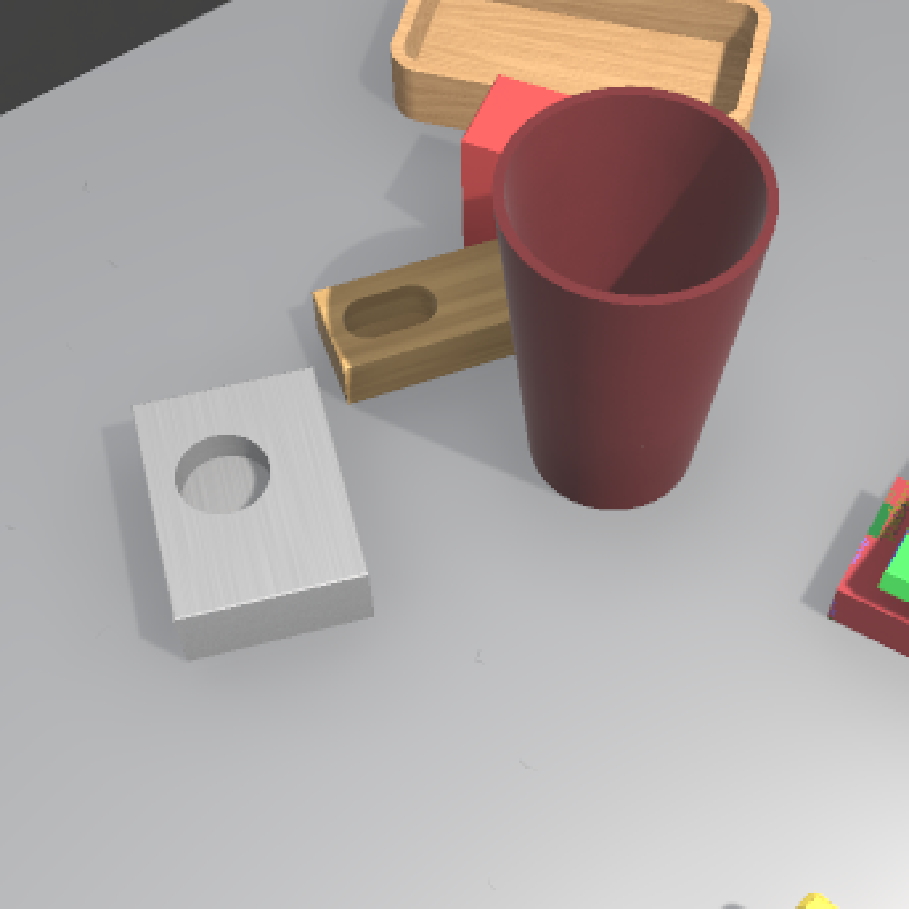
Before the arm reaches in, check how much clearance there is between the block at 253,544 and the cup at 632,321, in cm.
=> 5.6cm.
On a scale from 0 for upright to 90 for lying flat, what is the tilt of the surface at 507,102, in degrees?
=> 90°.
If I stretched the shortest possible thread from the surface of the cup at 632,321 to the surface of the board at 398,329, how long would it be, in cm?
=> 1.5cm.
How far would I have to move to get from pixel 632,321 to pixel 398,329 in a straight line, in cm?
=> 14.1cm.
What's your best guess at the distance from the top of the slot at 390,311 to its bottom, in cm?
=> 1.4cm.
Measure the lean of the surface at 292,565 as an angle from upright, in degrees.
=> 90°.
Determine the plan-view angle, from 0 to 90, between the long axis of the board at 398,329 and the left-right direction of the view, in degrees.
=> 20°.
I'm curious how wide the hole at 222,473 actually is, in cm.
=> 2.7cm.
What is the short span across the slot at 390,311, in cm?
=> 1.6cm.
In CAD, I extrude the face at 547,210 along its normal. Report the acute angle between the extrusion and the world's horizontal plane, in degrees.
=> 6°.
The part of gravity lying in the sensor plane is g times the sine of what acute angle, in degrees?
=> 33°.
